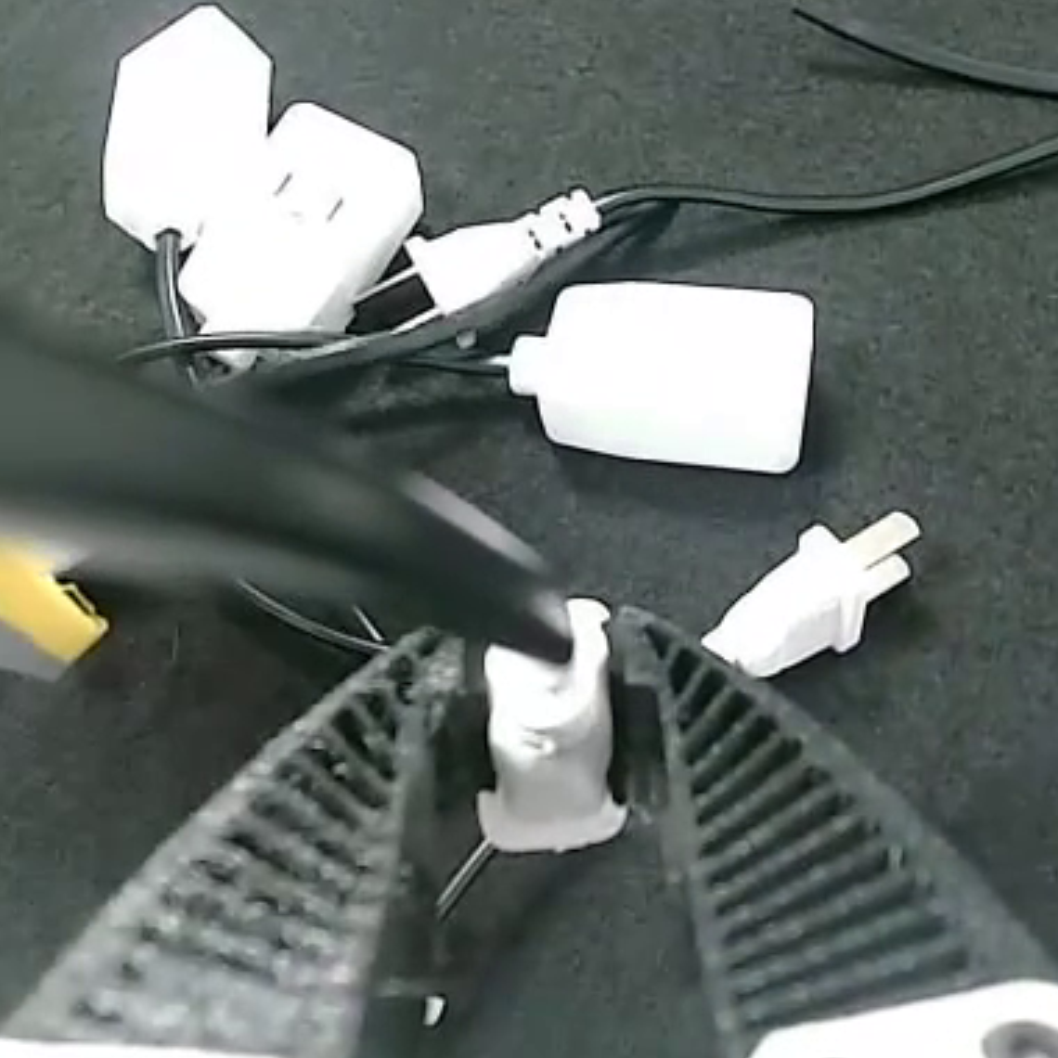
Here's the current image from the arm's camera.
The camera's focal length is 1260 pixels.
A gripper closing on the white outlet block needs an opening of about 3.2 cm.
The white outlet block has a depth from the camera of 22.3 cm.
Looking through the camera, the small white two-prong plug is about 12.0 cm away.
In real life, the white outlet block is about 5.6 cm long.
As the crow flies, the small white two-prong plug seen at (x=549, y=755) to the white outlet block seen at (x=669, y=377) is 11.3 cm.
